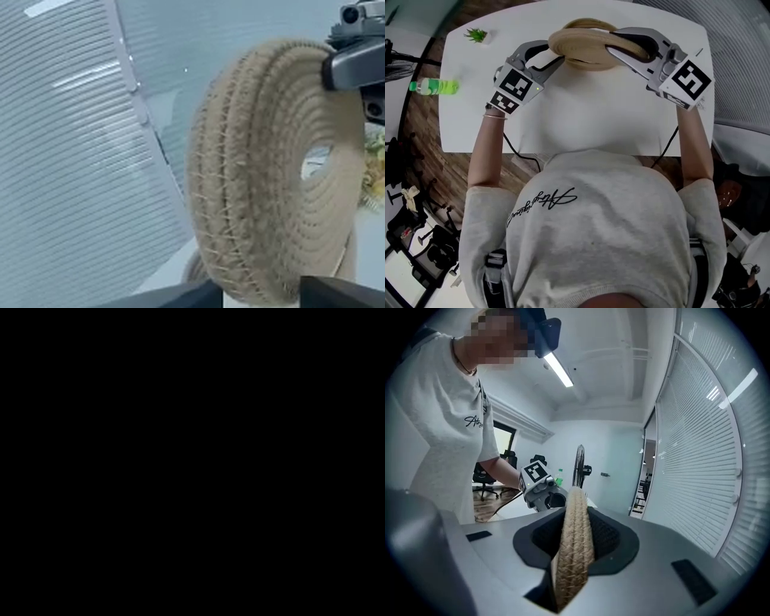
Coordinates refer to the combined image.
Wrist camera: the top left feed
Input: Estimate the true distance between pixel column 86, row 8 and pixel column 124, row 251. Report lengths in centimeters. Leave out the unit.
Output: 76.2
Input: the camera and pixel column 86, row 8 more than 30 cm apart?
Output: Yes
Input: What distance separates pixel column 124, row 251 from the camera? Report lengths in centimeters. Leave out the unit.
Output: 70.5
